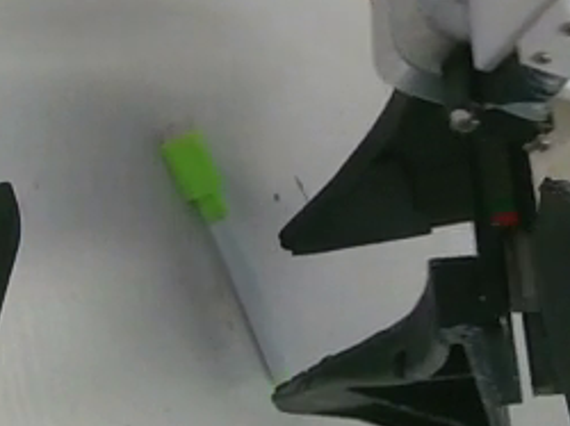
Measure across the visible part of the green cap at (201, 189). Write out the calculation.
True size ≈ 3.6 cm
Edges: (178, 134), (214, 221)
Size in pixels = √((214 - 178)² + (221 - 134)²) = 94 px
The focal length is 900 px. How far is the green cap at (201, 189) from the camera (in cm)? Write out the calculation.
Distance from the camera = focal length × true size / size in pixels = 900 × 3.6 / 94 = 34.5 cm
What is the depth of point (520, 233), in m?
0.221
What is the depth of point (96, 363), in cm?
29.5
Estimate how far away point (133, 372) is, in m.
0.303
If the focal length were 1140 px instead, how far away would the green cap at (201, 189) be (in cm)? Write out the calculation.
Distance from the camera = focal length × true size / size in pixels = 1140 × 3.6 / 94 = 43.7 cm
